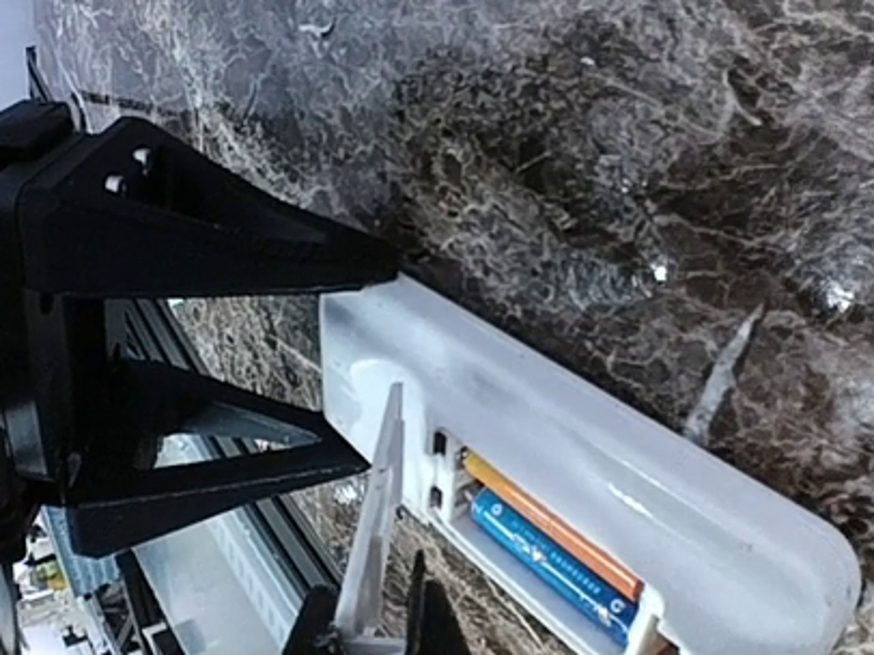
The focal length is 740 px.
How much more must the gripper move forward for its fingers to be level with the orange-red battery near (547, 518)? Use cm. Answer in a sentence.
Along where the gripper points, the separation between its tips and the orange-red battery near (547, 518) is 2.2 centimetres.
Does the orange-red battery near (547, 518) appear on the left or right relative to the tool tip? Answer in a sentence.
For alignment with the orange-red battery near (547, 518), the direction of travel is right.
